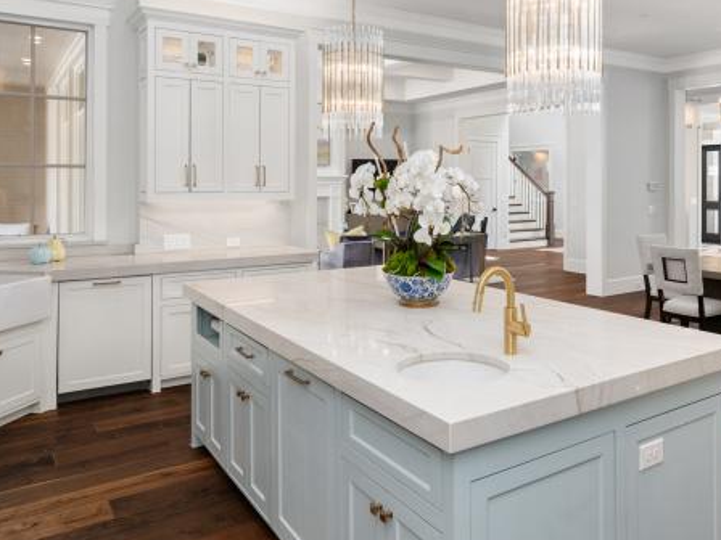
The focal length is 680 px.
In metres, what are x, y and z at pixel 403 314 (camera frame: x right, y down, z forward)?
(0.17, 0.17, 2.59)

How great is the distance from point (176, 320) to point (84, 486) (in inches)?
61.4

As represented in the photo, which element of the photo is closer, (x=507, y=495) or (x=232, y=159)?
(x=507, y=495)

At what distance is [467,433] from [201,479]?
2.21m

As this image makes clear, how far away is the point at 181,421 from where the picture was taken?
161 inches

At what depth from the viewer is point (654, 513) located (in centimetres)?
180

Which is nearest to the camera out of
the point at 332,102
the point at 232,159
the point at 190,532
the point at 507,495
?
the point at 507,495

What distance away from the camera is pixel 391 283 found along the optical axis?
8.97 ft

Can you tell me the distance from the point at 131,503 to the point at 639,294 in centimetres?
670

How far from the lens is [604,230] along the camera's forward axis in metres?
7.91

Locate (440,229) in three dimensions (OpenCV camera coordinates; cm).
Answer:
(29, -15, 246)

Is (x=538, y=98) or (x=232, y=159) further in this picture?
(x=232, y=159)

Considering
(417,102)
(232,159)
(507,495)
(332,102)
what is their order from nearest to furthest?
(507,495)
(332,102)
(232,159)
(417,102)

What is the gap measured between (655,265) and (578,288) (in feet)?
10.6

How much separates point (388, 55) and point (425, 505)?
16.3ft

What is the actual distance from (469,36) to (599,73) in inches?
174

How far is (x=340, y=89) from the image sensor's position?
3649 mm

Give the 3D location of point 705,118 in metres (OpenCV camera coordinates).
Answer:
(6.73, -2.97, 12.63)

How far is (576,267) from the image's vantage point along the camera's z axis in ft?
33.1

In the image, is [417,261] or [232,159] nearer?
[417,261]

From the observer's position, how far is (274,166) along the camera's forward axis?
5.20m

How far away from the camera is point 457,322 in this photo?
95.1 inches

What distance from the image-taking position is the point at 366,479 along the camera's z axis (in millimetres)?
1793
